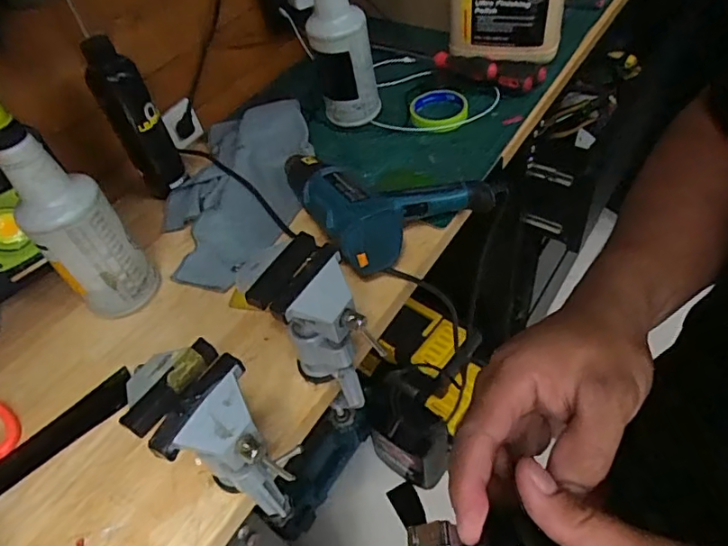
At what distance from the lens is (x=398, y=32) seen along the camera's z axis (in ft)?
3.063

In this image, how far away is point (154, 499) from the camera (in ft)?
1.580

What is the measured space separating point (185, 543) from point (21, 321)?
1.147ft

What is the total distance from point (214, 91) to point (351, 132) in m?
0.304

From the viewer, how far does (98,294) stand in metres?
0.591

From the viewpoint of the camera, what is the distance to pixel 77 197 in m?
0.522

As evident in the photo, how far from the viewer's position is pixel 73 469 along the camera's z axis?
20.06 inches

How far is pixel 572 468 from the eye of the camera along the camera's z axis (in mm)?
229

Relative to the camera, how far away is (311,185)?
624 mm

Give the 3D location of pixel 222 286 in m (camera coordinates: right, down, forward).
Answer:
(-0.168, 0.015, 0.633)

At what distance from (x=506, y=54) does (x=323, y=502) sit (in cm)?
96.2

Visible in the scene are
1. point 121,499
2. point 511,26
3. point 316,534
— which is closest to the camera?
point 121,499

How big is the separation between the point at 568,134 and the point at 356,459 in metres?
0.839

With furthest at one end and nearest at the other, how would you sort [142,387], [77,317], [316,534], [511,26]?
[316,534] > [511,26] > [77,317] > [142,387]

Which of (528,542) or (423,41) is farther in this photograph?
(423,41)

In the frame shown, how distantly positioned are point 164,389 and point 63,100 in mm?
496

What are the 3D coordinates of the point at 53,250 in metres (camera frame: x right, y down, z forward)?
(-0.313, -0.024, 0.537)

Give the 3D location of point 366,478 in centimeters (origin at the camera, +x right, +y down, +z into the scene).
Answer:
(0.6, 47.0, 122.3)

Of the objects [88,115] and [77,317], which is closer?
[77,317]

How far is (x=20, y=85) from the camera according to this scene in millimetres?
641

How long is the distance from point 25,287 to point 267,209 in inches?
11.85

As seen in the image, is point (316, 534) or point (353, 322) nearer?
point (353, 322)

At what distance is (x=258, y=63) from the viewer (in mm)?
935
